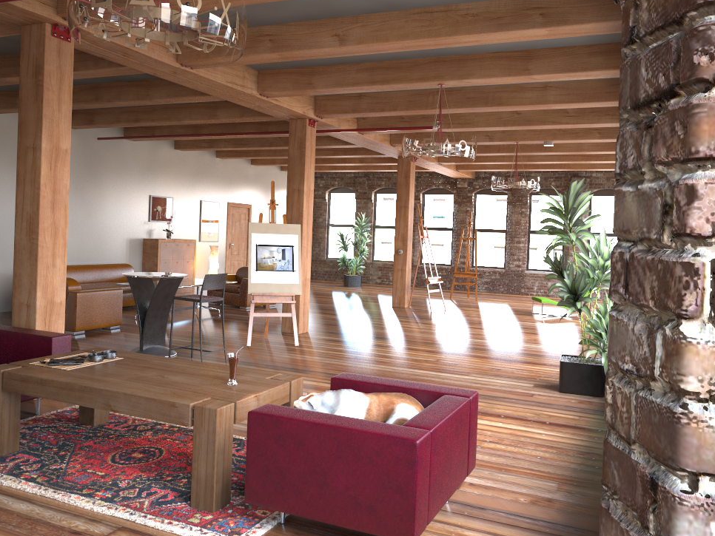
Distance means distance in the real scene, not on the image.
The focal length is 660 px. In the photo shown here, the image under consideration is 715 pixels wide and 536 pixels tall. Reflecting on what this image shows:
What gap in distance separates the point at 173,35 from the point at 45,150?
2.65 m

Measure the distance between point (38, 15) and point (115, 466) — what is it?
351 centimetres

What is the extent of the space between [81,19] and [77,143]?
31.7 ft

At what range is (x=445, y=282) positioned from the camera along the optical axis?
59.2 ft

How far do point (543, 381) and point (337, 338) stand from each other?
3.18 metres

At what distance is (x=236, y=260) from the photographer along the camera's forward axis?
53.4 feet

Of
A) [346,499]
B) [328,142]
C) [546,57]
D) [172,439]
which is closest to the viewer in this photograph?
[346,499]

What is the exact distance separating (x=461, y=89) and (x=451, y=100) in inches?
7.1

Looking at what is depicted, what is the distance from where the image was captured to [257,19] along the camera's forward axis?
590 cm

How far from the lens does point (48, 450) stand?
4.17 meters

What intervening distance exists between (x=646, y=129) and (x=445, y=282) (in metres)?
17.4

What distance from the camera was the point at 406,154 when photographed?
6.93 m

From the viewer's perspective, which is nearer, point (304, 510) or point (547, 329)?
point (304, 510)

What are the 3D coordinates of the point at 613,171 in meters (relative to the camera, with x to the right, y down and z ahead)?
(6.32, -2.40, 16.16)

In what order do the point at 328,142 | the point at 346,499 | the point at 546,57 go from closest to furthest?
the point at 346,499 → the point at 546,57 → the point at 328,142

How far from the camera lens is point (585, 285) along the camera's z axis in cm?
625

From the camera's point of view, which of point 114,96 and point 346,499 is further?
point 114,96

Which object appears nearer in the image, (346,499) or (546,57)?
(346,499)

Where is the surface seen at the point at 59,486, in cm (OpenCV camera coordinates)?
(-163, 119, 362)

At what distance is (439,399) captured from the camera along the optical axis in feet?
11.6

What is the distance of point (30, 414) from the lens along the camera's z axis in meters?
5.00

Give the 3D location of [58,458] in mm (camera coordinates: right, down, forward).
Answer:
(-1831, 1165, 4054)

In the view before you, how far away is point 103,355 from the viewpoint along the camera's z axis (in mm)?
4353
